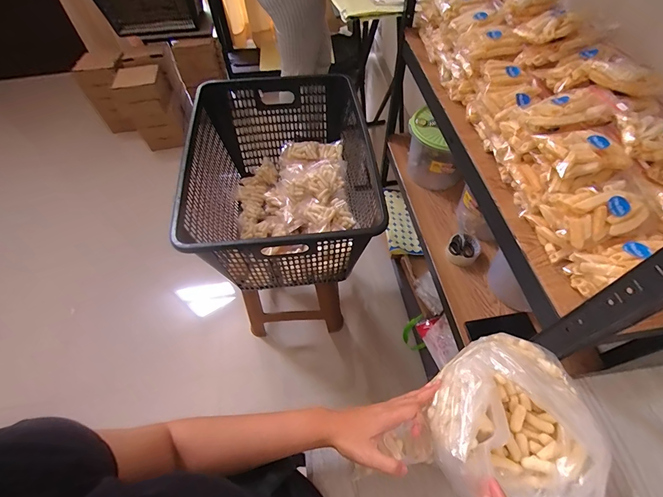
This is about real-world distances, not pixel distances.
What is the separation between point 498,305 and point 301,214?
0.607 meters

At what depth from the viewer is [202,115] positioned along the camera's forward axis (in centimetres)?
95.1

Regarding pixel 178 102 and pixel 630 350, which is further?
pixel 178 102

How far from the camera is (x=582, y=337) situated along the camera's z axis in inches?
18.37

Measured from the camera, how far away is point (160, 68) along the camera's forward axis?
74.42 inches

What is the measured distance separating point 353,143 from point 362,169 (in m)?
0.120

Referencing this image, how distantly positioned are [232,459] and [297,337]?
1.034 meters

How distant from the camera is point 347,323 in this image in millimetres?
2008

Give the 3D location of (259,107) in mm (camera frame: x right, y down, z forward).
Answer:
(-228, -449, 1065)

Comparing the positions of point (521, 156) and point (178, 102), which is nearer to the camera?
point (521, 156)

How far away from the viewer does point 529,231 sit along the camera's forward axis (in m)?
0.573

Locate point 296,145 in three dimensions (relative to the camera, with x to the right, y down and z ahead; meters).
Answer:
(-0.115, -0.341, 1.113)

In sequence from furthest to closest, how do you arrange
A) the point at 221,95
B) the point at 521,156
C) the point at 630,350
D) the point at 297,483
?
the point at 221,95
the point at 630,350
the point at 521,156
the point at 297,483

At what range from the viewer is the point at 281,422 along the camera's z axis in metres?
0.397

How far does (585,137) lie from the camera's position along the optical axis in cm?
51.3

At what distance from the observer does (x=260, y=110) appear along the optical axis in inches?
42.38

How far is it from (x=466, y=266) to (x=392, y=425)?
654 millimetres

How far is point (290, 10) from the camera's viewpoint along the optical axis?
1.432 meters

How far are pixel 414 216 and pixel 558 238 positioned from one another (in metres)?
0.593

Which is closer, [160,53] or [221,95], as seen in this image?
[221,95]

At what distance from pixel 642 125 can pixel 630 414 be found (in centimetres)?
43.0

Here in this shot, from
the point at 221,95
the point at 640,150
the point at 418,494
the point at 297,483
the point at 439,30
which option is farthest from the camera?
the point at 221,95

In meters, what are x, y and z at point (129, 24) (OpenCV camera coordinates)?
(-1.342, -1.488, 2.230)
